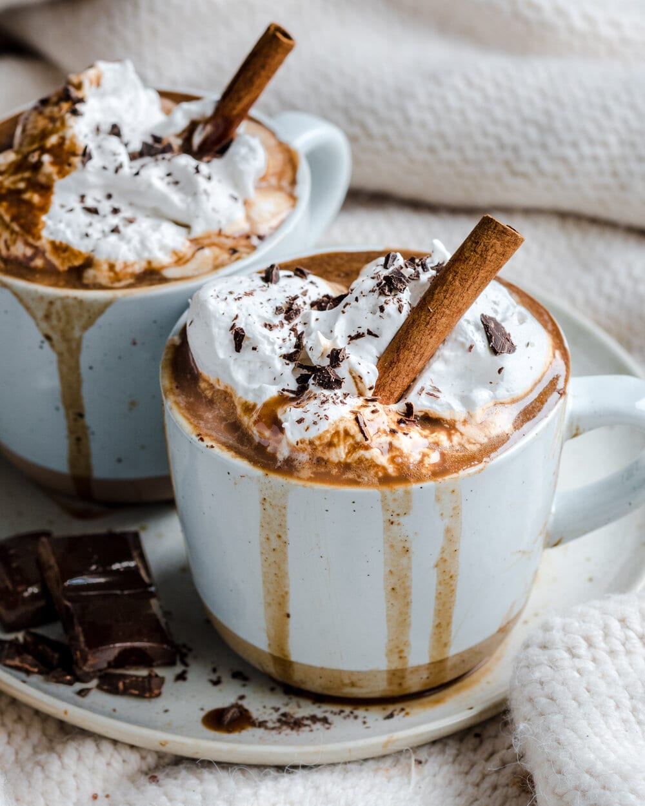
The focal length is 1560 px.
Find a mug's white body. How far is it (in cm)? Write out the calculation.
Pixel: (365, 563)
Edges: (191, 563), (539, 560)
Size in pixels = √((539 − 191)² + (563 − 560)²) = 348 px
Real size ≈ 7.6 cm
Distance = focal length × real size / size in pixels = 1560 × 7.6 / 348 = 34.1 cm
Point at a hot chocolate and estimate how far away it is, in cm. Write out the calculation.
Pixel: (327, 373)
Edges: (166, 363), (566, 380)
Size in pixels = √((566 − 166)² + (380 − 363)²) = 400 px
Real size ≈ 8.6 cm
Distance = focal length × real size / size in pixels = 1560 × 8.6 / 400 = 33.5 cm
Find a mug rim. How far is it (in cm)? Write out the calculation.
Pixel: (353, 487)
Edges: (166, 410), (550, 420)
Size in pixels = √((550 − 166)² + (420 − 410)²) = 384 px
Real size ≈ 8.1 cm
Distance = focal length × real size / size in pixels = 1560 × 8.1 / 384 = 32.9 cm
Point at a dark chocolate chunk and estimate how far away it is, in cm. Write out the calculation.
Pixel: (106, 601)
Edges: (70, 537), (142, 666)
Size in pixels = √((142 − 70)² + (666 − 537)²) = 148 px
Real size ≈ 3.5 cm
Distance = focal length × real size / size in pixels = 1560 × 3.5 / 148 = 36.9 cm
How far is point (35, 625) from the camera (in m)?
0.384
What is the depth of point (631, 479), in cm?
36.7
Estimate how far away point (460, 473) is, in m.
0.322
